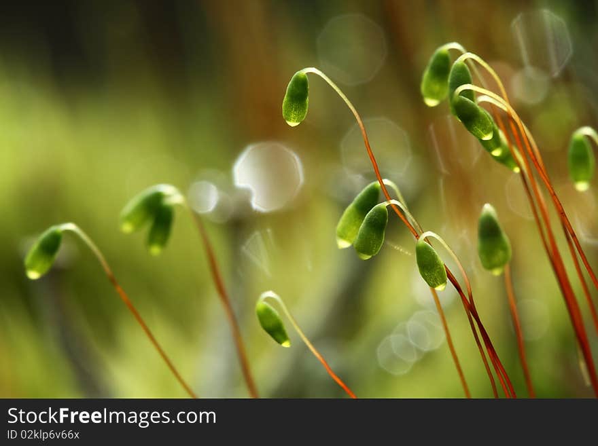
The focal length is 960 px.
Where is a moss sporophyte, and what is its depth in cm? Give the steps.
Position in the image: (378, 237)
Opposite edges: (299, 71), (505, 394)
Span in the image = √((505 - 299)² + (394 - 71)²) = 383 px
Physical span ≈ 1.6 cm
Depth = focal length · physical span / span in the image = 960 · 1.6 / 383 = 4.0 cm
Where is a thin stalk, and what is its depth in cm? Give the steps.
Position in the image: (402, 216)
Opposite edges: (312, 67), (505, 374)
Span in the image = √((505 - 312)² + (374 - 67)²) = 363 px
Physical span ≈ 1.5 cm
Depth = focal length · physical span / span in the image = 960 · 1.5 / 363 = 4.0 cm
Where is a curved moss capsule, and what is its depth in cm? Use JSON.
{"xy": [492, 242], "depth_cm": 3.8}
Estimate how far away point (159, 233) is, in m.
0.05
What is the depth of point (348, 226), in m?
0.04
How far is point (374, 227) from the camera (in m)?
0.04
